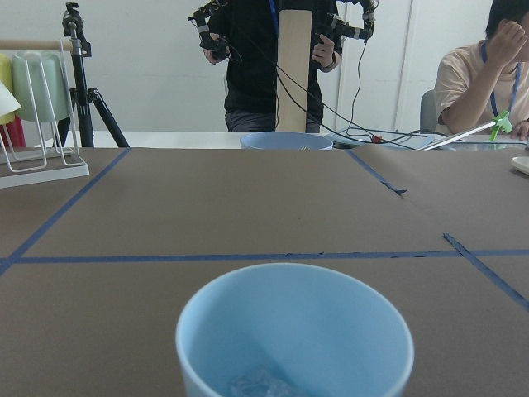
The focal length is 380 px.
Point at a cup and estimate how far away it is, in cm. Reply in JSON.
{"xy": [293, 331], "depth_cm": 16.7}
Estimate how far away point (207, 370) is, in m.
0.15
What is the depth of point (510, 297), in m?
0.29
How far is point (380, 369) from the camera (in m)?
0.15
